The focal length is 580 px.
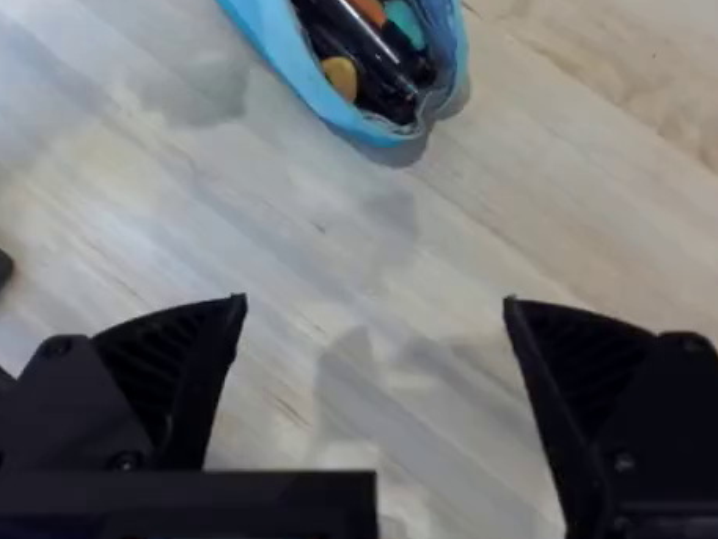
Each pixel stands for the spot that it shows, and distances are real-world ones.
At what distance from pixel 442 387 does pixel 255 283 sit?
0.535ft

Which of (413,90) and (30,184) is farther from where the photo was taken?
(30,184)

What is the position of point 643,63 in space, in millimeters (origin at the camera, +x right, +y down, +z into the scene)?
(220, -160, 437)

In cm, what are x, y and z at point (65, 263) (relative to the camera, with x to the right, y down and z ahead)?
(-23.3, -0.5, 46.0)

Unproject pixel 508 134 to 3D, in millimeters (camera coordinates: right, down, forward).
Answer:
(115, -105, 441)

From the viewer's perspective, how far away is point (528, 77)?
1.452 ft

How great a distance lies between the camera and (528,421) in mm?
425

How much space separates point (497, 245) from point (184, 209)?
245 millimetres

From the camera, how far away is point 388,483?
0.43m

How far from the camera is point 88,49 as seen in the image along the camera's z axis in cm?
47.0

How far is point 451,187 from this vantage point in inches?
17.36

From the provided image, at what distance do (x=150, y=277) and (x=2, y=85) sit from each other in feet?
0.67

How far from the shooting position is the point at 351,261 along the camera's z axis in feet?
1.45

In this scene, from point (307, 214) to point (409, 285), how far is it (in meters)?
0.10

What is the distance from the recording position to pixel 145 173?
460 millimetres

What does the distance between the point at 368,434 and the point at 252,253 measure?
0.538 ft

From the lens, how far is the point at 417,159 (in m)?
0.45

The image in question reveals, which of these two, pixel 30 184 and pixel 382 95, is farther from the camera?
pixel 30 184

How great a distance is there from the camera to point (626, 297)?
426mm

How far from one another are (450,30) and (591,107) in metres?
0.14

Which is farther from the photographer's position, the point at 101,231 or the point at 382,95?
the point at 101,231
